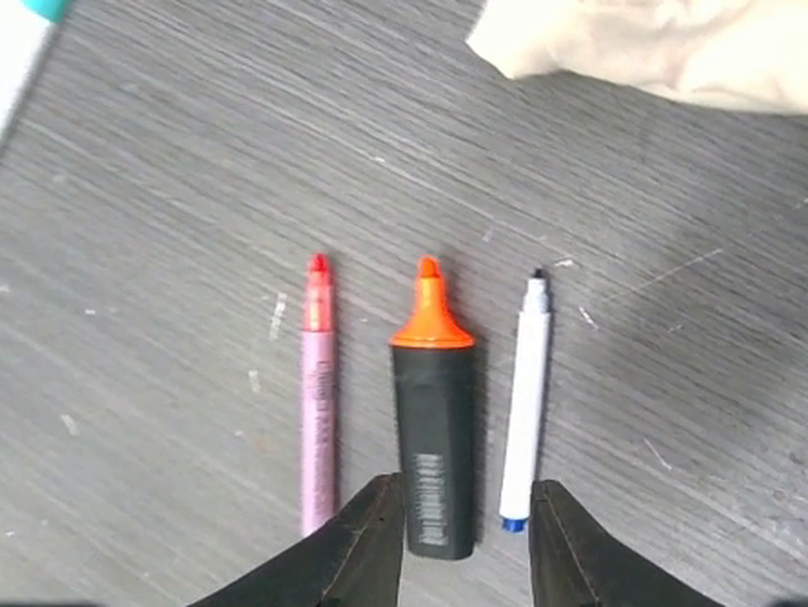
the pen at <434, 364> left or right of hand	Left.
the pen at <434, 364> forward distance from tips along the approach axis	70 mm.
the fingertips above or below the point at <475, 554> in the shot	Above.
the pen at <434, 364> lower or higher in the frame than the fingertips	Higher.
